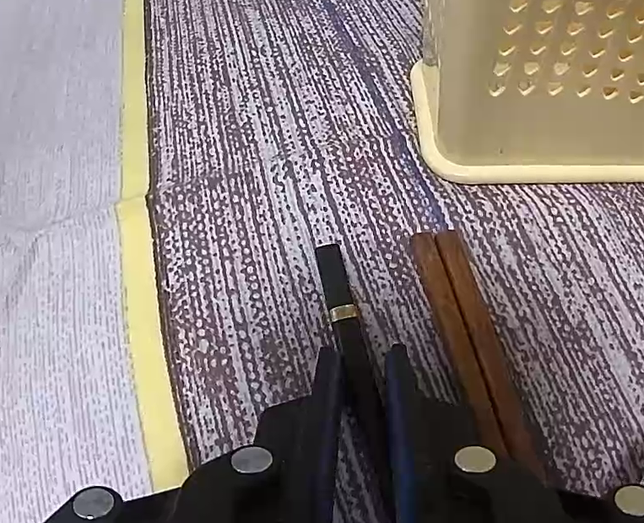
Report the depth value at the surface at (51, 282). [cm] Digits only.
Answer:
15.0
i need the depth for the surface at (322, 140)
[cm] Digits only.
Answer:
17.1
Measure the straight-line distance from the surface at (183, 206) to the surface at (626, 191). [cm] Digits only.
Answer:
14.7
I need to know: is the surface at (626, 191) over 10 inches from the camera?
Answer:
No
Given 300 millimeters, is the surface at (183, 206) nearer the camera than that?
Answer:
Yes
